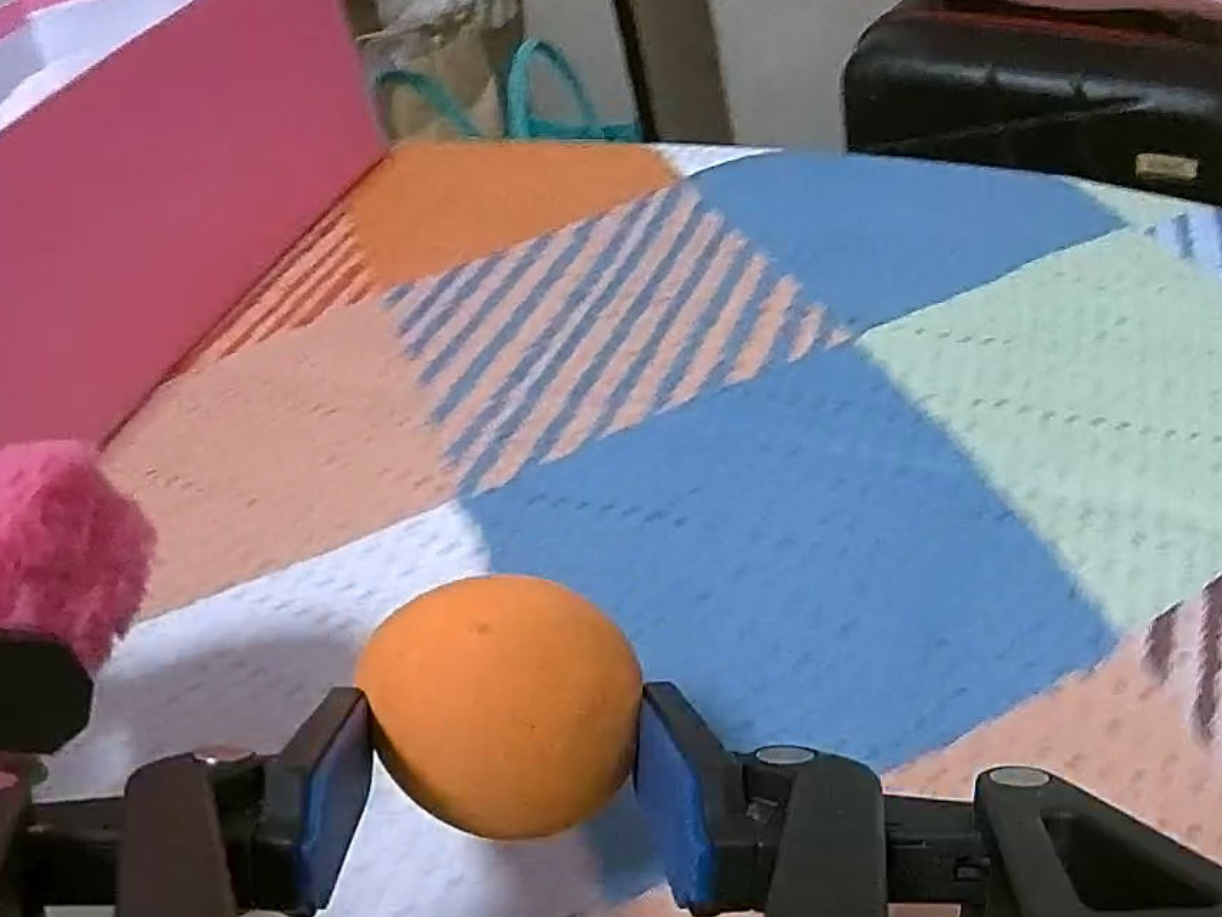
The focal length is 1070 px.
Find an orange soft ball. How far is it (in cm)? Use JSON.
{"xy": [501, 692], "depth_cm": 12.0}
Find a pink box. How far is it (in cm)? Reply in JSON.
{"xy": [174, 115], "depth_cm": 33.1}
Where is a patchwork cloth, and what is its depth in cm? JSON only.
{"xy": [947, 471], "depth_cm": 23.5}
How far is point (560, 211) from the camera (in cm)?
37.4
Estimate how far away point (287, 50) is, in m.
0.376
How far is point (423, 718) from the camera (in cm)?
12.1
